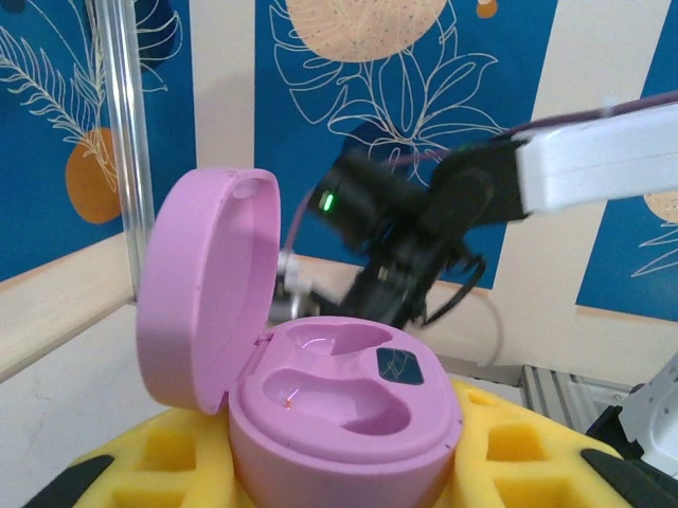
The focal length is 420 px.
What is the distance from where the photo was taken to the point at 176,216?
68 millimetres

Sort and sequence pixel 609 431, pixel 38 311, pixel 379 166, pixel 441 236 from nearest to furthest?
pixel 441 236
pixel 379 166
pixel 609 431
pixel 38 311

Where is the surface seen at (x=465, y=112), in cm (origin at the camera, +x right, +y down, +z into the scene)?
(17.9, -20.0, 59.1)

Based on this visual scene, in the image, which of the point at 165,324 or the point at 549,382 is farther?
the point at 549,382

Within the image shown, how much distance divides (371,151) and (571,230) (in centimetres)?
31.7

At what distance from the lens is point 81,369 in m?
0.602

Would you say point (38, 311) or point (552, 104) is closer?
point (552, 104)

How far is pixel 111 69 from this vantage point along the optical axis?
0.675 metres

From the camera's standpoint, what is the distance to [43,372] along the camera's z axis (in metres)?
0.592

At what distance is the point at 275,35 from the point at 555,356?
67.1cm

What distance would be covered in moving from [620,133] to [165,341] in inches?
11.96

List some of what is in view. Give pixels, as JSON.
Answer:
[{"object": "pink case", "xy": [339, 413]}]

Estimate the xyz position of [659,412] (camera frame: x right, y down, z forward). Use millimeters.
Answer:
(251, 125, 324)

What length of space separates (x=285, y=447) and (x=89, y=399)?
1.996 ft

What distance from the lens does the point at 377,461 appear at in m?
0.061

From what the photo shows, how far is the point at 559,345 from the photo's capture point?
666 mm

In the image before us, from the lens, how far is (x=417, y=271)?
32.8cm

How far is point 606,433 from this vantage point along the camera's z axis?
14.43 inches
